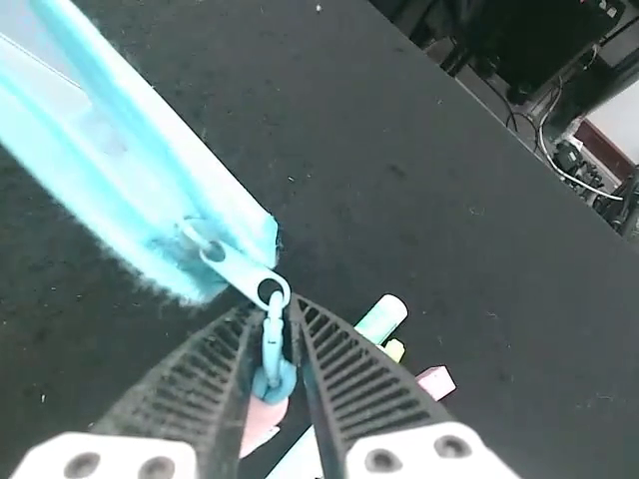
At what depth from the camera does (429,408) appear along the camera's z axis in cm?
8.7

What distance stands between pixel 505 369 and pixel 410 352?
7.4 cm

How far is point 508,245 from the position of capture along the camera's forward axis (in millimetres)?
359

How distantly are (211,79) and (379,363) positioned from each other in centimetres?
29.1

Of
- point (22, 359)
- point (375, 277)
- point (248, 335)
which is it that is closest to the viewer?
point (248, 335)

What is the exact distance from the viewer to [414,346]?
1.009ft

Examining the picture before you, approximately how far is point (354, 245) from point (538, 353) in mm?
157

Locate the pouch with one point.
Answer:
(121, 160)

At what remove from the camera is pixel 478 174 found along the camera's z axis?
1.236 ft

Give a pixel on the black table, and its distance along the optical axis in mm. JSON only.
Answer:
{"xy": [419, 150], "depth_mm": 369}

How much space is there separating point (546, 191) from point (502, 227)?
63 millimetres

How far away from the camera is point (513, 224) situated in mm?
368

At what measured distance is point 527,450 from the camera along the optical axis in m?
0.304

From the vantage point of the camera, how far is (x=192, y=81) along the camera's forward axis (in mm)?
332

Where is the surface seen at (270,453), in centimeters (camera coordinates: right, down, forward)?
(-2.4, 12.1, 25.2)

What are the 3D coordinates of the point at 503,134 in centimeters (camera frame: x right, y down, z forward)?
(16.7, -8.9, 40.0)

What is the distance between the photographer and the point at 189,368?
9.6 centimetres

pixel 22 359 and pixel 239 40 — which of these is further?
pixel 239 40

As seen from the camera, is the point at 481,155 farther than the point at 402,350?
Yes
